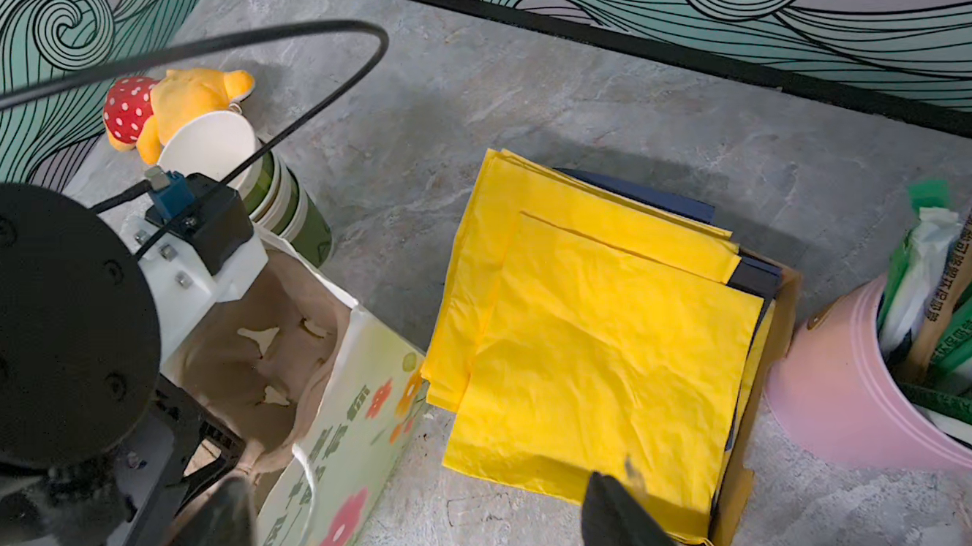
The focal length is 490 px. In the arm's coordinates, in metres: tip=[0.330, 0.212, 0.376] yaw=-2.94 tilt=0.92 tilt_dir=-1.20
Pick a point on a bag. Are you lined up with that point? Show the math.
Bag: at (360, 398)
Spot straight below the gripper: (498, 478)
Offset right in the picture ≈ -0.076 m
Offset up in the picture ≈ 0.043 m
Picture right, in the arm's axes = (cos(yaw), sin(yaw)) = (cos(-2.94), sin(-2.94)) = (-0.980, -0.200)
Picture up, in the arm's axes = (-sin(yaw), cos(yaw)) = (0.200, -0.980)
Move = offset right × picture right + offset up × picture up = -0.076 × (-0.980, -0.200) + 0.043 × (0.200, -0.980) = (0.083, -0.027) m
New position = tip + move = (0.330, 0.212) + (0.083, -0.027) = (0.413, 0.185) m
Distance to move = √(0.083² + (-0.027)²) = 0.087 m
Lined up (within 0.02 m)? 0.087 ≥ 0.02, so no
